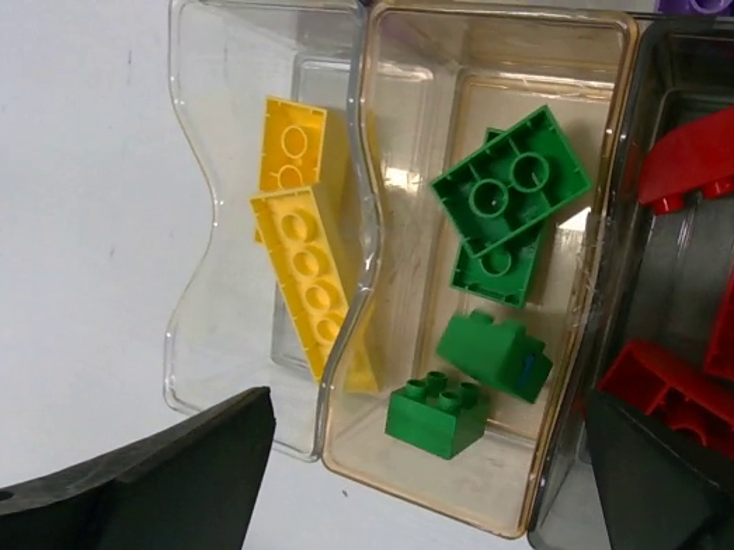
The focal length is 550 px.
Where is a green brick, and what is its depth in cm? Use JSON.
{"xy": [438, 417], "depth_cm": 21.4}
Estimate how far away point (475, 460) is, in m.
0.222
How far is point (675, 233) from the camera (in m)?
0.202
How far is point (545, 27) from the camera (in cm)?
15.3
